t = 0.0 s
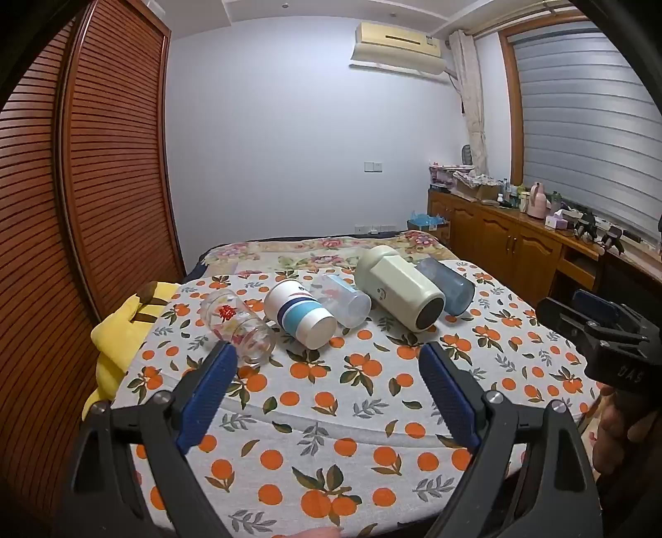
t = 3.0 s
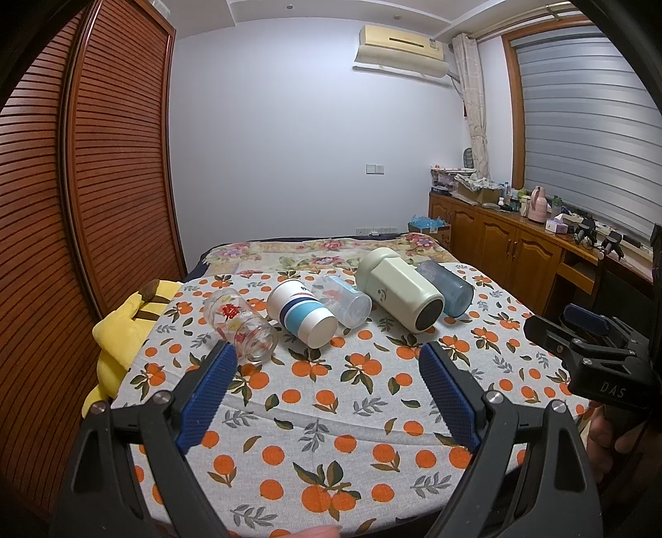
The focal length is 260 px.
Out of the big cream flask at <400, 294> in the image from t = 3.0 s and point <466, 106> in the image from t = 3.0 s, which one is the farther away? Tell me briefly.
Point <466, 106> in the image from t = 3.0 s is farther.

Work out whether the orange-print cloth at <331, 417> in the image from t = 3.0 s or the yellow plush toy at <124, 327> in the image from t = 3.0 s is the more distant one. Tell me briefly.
The yellow plush toy is the farther one.

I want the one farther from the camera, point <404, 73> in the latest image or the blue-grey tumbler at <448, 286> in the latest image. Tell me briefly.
Point <404, 73> in the latest image is more distant.

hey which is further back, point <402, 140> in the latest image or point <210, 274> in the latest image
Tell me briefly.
Probably point <402, 140> in the latest image.

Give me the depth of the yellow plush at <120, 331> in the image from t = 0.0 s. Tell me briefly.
The yellow plush at <120, 331> in the image from t = 0.0 s sits about 41.0 centimetres away.

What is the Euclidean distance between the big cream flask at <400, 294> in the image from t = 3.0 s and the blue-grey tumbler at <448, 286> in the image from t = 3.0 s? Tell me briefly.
I'd say 9.5 centimetres.

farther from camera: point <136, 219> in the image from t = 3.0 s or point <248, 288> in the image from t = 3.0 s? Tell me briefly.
Point <136, 219> in the image from t = 3.0 s is further.

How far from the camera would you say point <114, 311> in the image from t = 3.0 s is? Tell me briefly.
Around 44.6 centimetres.

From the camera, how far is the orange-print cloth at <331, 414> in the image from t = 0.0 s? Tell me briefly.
Approximately 22.8 centimetres.

